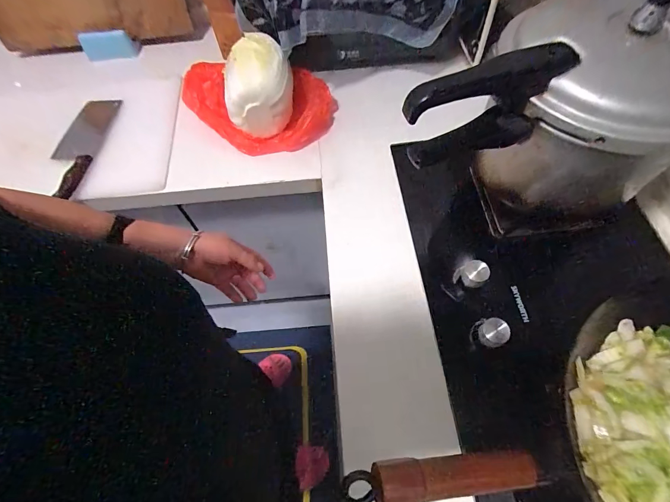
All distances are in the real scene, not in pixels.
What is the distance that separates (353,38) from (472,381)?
723 millimetres

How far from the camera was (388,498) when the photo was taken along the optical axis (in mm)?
270

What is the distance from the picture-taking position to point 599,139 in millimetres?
373

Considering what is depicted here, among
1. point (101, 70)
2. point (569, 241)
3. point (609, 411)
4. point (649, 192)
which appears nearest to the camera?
point (609, 411)

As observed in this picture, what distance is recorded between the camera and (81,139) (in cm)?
90.9

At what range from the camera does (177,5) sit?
101.4 centimetres

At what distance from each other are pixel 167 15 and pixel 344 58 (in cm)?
60.1

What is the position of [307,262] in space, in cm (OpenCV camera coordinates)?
(-8.8, 3.8, 114.2)

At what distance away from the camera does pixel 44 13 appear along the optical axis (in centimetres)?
105.6

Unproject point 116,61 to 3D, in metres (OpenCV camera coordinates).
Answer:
(-0.642, -0.557, 1.029)

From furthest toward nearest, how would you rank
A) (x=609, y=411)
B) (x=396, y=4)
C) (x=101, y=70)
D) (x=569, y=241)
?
(x=101, y=70) > (x=396, y=4) > (x=569, y=241) > (x=609, y=411)

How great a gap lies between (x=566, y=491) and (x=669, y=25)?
21.55 inches

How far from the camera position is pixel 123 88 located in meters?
0.94

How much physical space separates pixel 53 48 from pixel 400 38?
1.09 m

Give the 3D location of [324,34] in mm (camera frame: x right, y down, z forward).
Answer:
(-23, -456, 739)

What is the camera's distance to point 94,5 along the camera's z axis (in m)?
1.06

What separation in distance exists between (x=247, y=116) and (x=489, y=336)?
1.943 ft

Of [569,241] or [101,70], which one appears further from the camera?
[101,70]

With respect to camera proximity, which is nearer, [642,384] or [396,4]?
[642,384]

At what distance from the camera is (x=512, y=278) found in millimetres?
554

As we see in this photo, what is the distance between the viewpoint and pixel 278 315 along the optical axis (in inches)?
52.29

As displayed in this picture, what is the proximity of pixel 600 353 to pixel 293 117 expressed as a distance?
63.4 centimetres

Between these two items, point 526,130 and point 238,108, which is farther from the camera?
point 238,108
